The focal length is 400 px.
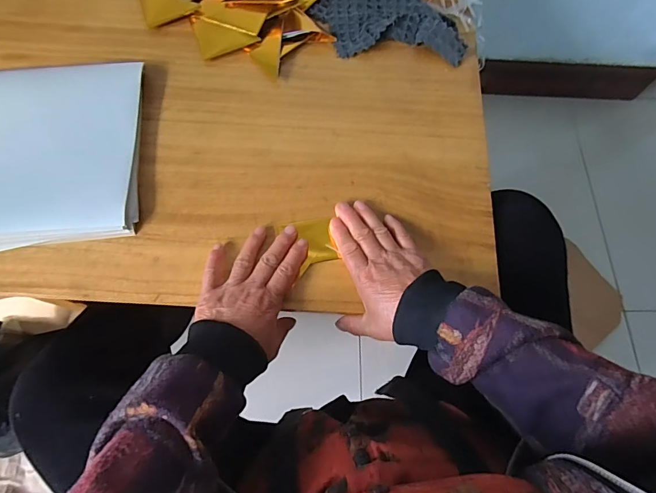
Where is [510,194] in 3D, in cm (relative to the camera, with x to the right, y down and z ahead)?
(21.7, -6.1, 46.7)

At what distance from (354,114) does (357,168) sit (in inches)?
2.87

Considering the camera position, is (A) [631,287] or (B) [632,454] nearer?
(B) [632,454]

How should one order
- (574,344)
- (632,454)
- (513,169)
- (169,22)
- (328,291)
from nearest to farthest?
(632,454) → (574,344) → (328,291) → (169,22) → (513,169)

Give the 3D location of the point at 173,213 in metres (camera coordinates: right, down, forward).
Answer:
(-0.168, -0.036, 0.436)

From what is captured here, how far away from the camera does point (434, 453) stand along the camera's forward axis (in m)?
0.317

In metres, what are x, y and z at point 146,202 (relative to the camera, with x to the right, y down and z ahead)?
(-0.199, -0.048, 0.440)

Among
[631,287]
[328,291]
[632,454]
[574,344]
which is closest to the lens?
[632,454]

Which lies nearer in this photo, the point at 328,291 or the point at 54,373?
the point at 328,291

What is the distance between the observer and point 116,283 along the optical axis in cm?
40.8

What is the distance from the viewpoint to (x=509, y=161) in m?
1.166

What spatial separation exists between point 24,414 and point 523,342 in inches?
19.74

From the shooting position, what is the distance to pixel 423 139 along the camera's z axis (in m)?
0.470

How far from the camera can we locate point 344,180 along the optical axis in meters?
0.452

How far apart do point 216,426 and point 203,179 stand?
260mm

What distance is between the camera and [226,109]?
0.482 meters

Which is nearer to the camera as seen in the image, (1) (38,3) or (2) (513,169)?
(1) (38,3)

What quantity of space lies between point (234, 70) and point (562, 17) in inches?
32.14

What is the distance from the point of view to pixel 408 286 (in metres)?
0.366

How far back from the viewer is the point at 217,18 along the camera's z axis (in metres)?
0.507

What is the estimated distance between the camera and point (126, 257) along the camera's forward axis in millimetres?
416

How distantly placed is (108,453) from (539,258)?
0.450 m

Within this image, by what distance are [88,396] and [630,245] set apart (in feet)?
5.169
